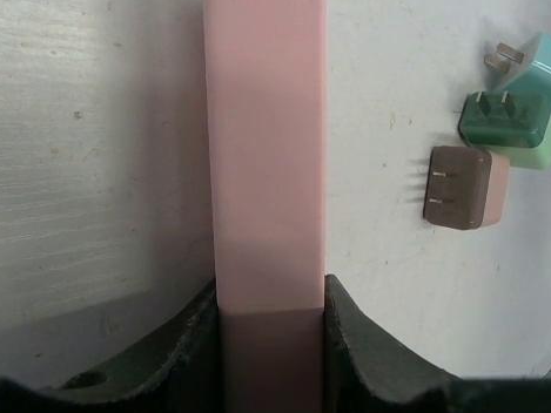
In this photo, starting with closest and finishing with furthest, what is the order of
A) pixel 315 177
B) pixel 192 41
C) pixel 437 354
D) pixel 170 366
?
1. pixel 170 366
2. pixel 315 177
3. pixel 192 41
4. pixel 437 354

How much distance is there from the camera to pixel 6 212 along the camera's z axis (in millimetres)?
107

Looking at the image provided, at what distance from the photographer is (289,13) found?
9.7 cm

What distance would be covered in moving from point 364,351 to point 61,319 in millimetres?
79

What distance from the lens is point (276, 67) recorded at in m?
0.099

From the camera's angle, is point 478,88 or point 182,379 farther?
point 478,88

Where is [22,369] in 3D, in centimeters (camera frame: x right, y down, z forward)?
(-6.2, 4.0, 11.5)

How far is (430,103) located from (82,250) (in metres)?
0.174

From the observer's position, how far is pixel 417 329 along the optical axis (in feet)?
0.830

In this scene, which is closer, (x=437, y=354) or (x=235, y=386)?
(x=235, y=386)

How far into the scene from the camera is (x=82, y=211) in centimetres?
11.8

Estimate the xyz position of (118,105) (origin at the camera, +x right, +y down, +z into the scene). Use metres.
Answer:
(-0.040, -0.026, 0.119)

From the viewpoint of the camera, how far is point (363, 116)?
7.38 inches

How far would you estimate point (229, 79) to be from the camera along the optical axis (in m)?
0.099

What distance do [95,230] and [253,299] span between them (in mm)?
46

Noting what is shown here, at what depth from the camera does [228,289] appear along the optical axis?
0.109m

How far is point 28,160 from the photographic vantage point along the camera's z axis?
0.354 ft

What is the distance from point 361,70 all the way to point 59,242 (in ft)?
0.417

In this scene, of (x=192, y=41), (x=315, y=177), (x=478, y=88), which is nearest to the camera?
(x=315, y=177)

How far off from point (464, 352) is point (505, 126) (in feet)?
0.531

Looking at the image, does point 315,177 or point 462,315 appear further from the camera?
point 462,315

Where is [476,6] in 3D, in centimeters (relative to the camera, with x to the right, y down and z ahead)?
(10.8, -10.7, 23.8)

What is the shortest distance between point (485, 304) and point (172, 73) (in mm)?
282
